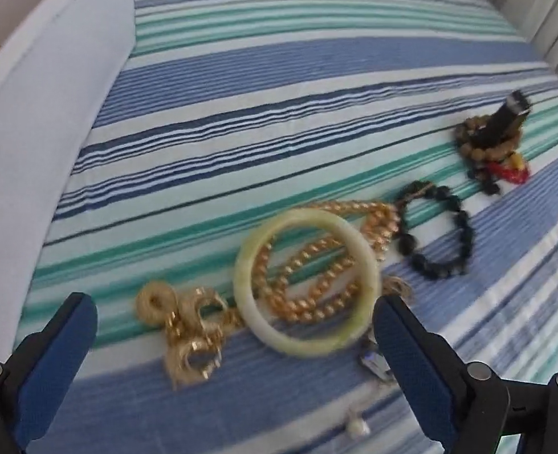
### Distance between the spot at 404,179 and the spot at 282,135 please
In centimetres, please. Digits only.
9.4

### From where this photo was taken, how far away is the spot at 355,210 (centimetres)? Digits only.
21.9

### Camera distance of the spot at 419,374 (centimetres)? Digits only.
8.2

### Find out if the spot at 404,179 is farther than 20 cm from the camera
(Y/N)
Y

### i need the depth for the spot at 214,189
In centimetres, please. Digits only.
20.4

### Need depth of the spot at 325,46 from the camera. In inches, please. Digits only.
11.5

